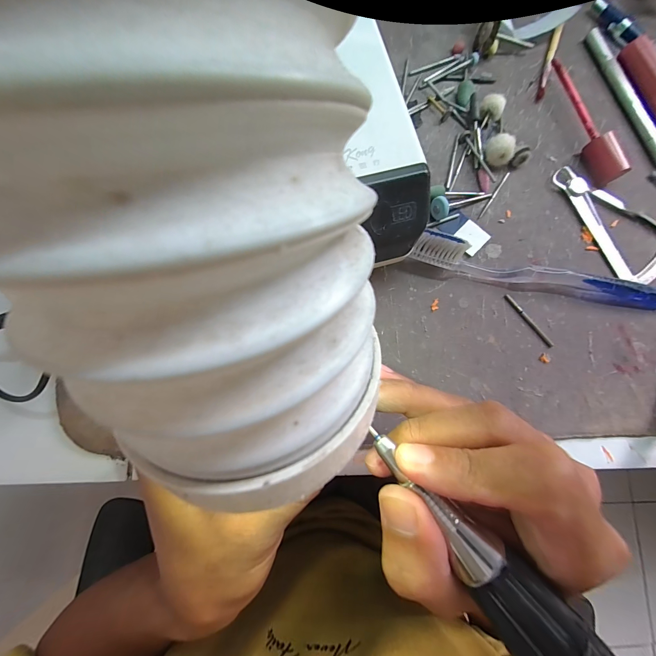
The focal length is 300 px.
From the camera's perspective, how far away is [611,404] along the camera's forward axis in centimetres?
19.8

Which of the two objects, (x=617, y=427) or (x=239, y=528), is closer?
(x=239, y=528)

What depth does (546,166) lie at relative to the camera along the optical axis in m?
0.225

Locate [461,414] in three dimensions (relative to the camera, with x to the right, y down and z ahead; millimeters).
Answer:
(49, 32, 112)

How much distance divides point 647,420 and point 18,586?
2.265 ft

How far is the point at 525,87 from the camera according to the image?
23.7 cm

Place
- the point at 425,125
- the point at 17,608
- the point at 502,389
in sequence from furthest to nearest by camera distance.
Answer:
the point at 17,608
the point at 425,125
the point at 502,389

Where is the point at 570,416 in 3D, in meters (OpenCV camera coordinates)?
(0.153, 0.057, 0.194)

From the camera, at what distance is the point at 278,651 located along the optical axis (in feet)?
0.659

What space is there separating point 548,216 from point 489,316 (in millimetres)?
87

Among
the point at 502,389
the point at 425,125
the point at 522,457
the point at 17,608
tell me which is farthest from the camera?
the point at 17,608

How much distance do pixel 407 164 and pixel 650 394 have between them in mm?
219

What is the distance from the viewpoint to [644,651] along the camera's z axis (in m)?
0.883

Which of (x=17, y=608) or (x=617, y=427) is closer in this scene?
(x=617, y=427)

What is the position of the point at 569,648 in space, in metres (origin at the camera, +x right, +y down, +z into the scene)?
(0.072, 0.096, 0.089)

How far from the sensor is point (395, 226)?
0.148 meters

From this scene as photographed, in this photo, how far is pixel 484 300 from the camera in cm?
20.4

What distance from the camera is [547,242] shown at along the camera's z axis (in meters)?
0.214

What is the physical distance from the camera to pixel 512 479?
0.089 m

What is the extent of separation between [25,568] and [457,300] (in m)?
0.620

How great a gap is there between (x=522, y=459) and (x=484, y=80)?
269mm

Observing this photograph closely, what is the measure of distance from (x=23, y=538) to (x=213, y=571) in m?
0.495

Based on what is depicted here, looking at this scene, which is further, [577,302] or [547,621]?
[577,302]
